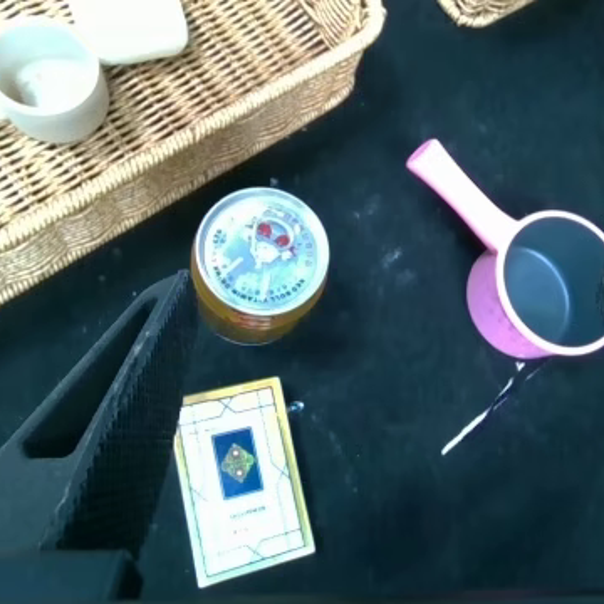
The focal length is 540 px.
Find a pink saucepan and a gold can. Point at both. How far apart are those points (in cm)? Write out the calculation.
Pink saucepan: at (537, 270), depth ≈ 36.8 cm
Gold can: at (260, 249), depth ≈ 24.5 cm
Gap in the image plane ≈ 16.7 cm
Depth gap = 36.8 - 24.5 = 12.3 cm
Distance = √(gap in the image plane² + depth gap²) = √(16.7² + 12.3²) = 20.7 cm
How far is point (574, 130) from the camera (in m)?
0.406
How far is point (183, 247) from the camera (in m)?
0.321
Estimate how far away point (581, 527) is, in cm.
34.3
